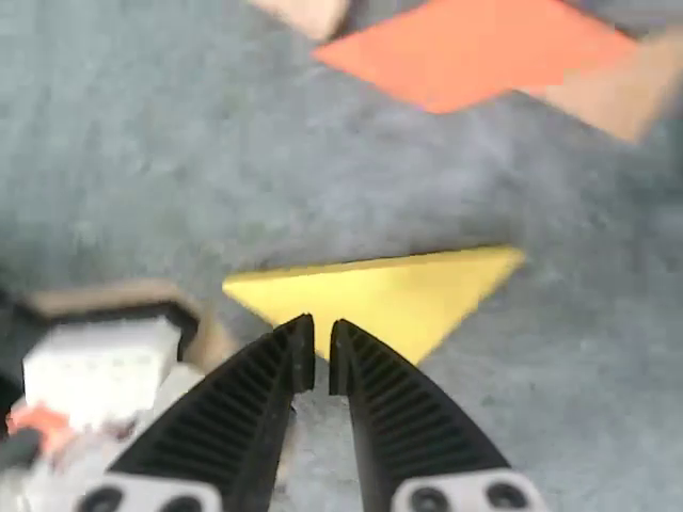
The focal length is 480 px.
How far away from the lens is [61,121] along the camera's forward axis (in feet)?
0.472

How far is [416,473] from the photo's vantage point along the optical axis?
8.1cm

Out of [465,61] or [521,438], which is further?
[521,438]

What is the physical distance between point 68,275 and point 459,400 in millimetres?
150

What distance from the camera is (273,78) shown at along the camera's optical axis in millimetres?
130

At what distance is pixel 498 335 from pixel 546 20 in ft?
0.319

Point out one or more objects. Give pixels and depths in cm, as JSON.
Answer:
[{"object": "yellow triangle", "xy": [394, 292], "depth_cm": 15.8}, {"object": "orange parallelogram", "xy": [479, 48], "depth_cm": 11.6}]

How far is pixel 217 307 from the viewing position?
0.568 ft

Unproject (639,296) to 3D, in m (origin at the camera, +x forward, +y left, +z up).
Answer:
(0.151, -0.090, -0.012)

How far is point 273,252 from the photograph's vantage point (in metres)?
0.158

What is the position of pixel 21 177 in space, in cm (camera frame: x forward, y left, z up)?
(15.5, 10.6, 2.5)

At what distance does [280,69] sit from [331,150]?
25 mm

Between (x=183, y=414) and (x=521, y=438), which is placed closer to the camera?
(x=183, y=414)

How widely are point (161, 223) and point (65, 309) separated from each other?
0.060 meters

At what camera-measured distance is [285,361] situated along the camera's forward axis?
108 mm

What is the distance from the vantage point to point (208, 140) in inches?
5.54

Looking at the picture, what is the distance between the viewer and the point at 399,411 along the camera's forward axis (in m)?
0.095

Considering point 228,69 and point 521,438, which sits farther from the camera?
point 521,438
